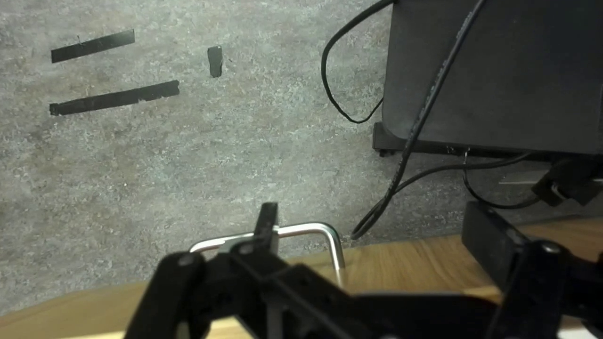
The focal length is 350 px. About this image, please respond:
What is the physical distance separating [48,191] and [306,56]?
1.001 m

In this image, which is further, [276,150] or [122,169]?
[122,169]

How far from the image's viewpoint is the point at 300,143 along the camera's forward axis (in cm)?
101.7

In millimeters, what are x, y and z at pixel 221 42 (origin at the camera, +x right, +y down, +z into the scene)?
(-261, -412, 1112)

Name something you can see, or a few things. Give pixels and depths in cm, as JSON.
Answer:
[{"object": "grey floor", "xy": [226, 150], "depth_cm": 106.9}]

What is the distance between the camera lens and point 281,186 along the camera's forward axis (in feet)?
3.343

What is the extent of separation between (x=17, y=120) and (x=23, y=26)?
36.3cm

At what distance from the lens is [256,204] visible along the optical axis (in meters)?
1.029

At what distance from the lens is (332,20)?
1043 millimetres

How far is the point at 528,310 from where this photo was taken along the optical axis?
8.0 cm

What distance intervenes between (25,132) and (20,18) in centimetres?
44.5

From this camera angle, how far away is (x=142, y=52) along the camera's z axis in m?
1.174

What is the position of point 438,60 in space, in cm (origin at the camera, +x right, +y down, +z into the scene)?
(9.6, -7.8, 24.5)

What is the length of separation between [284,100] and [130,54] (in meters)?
0.584

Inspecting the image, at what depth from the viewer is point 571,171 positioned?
25.6 cm

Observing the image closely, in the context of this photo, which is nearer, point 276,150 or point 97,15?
point 276,150

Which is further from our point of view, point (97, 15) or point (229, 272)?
point (97, 15)

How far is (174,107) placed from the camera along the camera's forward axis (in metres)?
1.126
